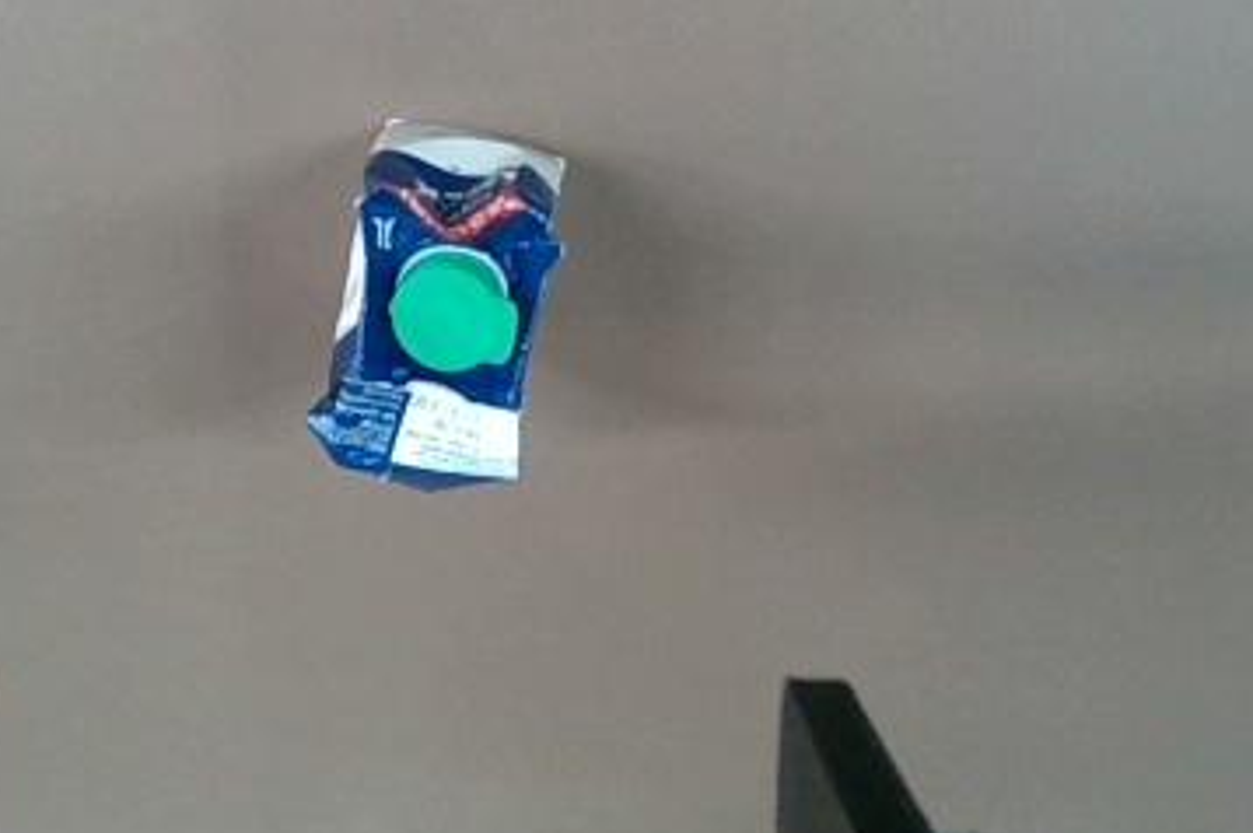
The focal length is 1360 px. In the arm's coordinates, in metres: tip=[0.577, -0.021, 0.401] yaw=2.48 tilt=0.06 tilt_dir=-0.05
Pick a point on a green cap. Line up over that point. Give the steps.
Green cap: at (456, 320)
Where the gripper would land: (472, 324)
Error right in the picture ≈ -0.005 m
Error up in the picture ≈ 0.001 m
Picture right, in the arm's axes = (cos(yaw), sin(yaw)) = (cos(2.48), sin(2.48)) = (-0.789, 0.614)
Picture up, in the arm's axes = (-sin(yaw), cos(yaw)) = (-0.614, -0.789)
Move = error right · picture right + error up · picture up = -0.005 · (-0.789, 0.614) + 0.001 · (-0.614, -0.789) = (0.003, -0.004) m
Goal = tip + move = (0.577, -0.021) + (0.003, -0.004) = (0.580, -0.025) m
Length of the move = √(0.003² + (-0.004)²) = 0.005 m
Lined up before the move (within 0.02 m)? 0.005 < 0.02, so yes
